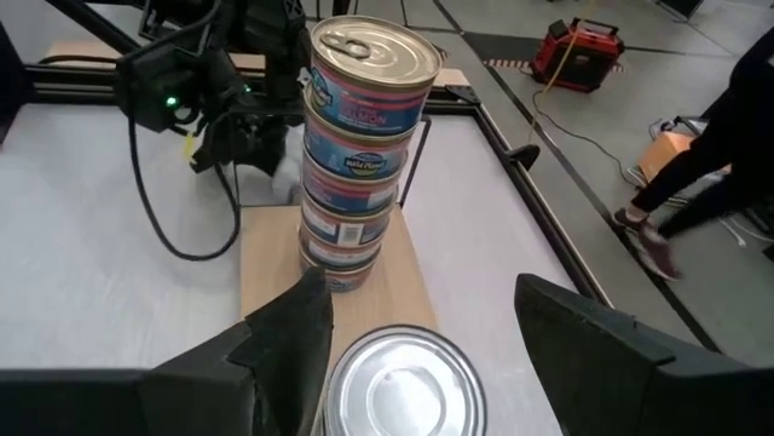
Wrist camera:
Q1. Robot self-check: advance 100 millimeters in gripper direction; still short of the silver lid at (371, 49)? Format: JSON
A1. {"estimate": true}

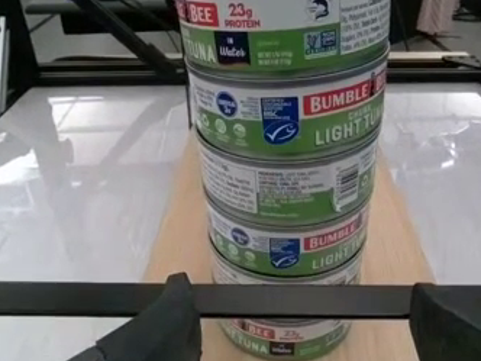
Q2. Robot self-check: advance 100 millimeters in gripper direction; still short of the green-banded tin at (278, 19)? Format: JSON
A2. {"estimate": false}

